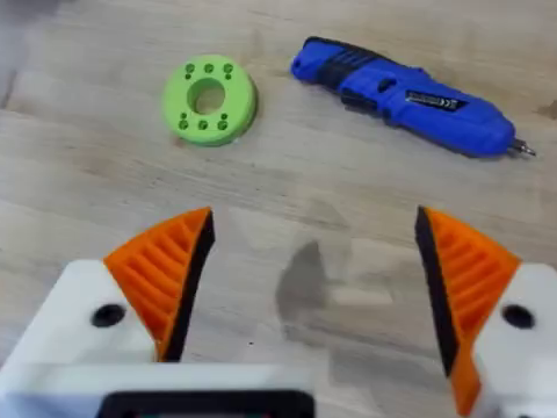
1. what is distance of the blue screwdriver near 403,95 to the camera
Approximately 13.8 in.
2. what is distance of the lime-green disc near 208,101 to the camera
Approximately 16.8 in.
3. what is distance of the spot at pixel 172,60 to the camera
Approximately 17.4 in.
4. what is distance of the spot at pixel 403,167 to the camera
Approximately 15.2 in.
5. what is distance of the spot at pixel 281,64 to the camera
Approximately 16.6 in.
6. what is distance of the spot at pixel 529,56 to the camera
Approximately 15.0 in.
